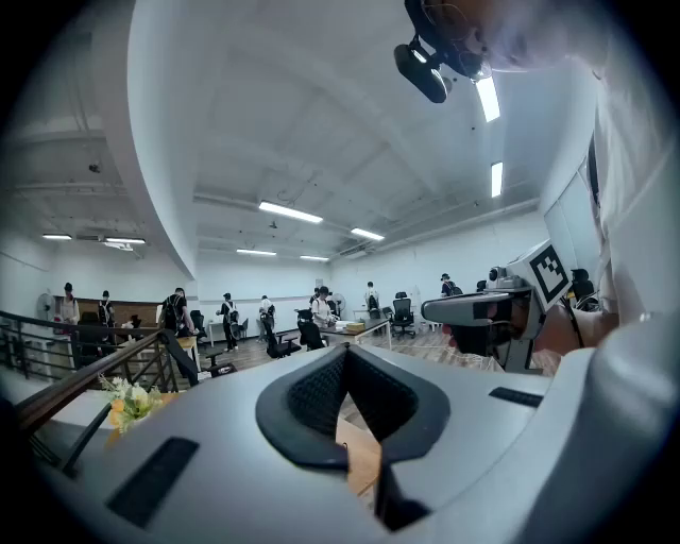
farther object (the spot at pixel column 205, row 290 | the spot at pixel column 330, row 254) = spot at pixel column 330, row 254
estimated 3D distance, the spot at pixel column 330, row 254 to the spot at pixel column 429, row 130 (feet) = 18.7
farthest of the spot at pixel column 429, row 130 and the spot at pixel column 361, row 226 = spot at pixel column 361, row 226
real distance the spot at pixel column 279, row 321 to the spot at pixel column 373, row 241 (feet) = 16.1
Euclidean the spot at pixel column 294, row 283–the spot at pixel column 361, row 226 (feet) = 12.2
the spot at pixel column 373, row 241 distance from lens (feet) = 19.8
the spot at pixel column 279, row 321 camera distance (feet) = 20.1
